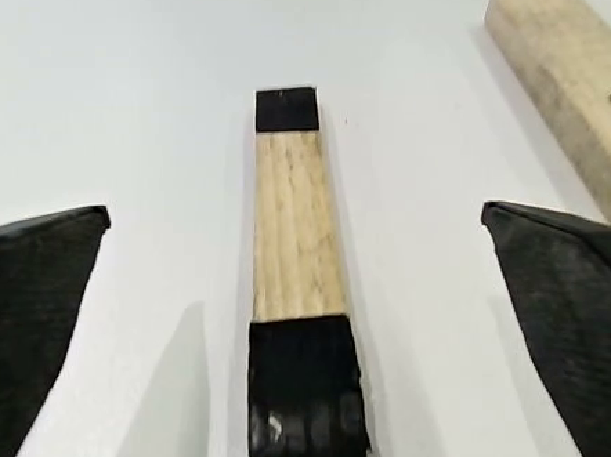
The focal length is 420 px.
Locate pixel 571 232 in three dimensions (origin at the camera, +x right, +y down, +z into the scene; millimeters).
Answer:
(43, 1, 66)

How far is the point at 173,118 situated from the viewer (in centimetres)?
18.9

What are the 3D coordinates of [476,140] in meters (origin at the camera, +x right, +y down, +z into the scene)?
(0.070, -0.037, 0.168)

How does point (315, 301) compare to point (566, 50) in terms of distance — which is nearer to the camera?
point (315, 301)

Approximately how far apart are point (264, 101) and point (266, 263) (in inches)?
3.03

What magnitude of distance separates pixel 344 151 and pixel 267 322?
0.08 meters

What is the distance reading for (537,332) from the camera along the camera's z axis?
0.253 ft

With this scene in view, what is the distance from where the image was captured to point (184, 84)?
8.07 inches

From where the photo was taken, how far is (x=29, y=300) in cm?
7.5

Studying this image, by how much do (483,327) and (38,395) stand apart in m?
0.10

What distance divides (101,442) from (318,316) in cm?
6.0

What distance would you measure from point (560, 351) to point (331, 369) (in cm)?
5.2

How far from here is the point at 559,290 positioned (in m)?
0.07

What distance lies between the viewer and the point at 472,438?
0.10m

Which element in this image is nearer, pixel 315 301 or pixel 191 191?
pixel 315 301

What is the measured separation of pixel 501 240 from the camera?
0.285ft

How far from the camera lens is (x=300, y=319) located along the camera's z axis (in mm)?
112

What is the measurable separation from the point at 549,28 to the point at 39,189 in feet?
0.75

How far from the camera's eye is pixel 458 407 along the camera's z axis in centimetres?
10.6

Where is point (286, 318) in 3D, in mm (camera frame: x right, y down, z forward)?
(-5, 24, 113)
